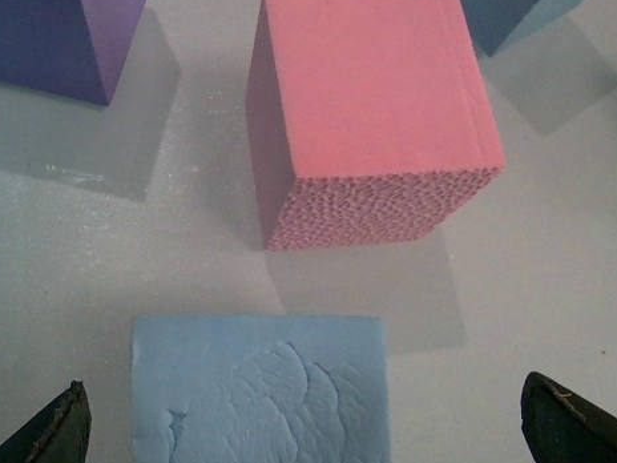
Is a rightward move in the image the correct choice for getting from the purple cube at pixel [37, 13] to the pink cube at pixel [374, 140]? yes
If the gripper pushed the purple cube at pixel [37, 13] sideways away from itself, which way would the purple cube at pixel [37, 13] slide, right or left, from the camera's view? left
